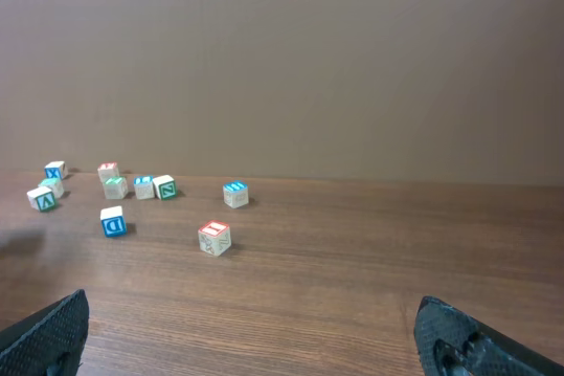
> Would the hand remain short of the blue-faced cube at 112,218 following a 22 inches forward move along its axis? (yes/no)
No
> Q: lateral offset of the pale cube at 215,231 from the end effector's fingertips. Answer in inches. Count right as positive.
-1.9
> Does the end effector have to travel left to line up with the blue-faced cube at 112,218? (yes/no)
Yes
> How far in front of the tool tip does the pale cube at 215,231 sit along the gripper's pointing direction, ignoring sideways offset? Answer in inches.
11.5
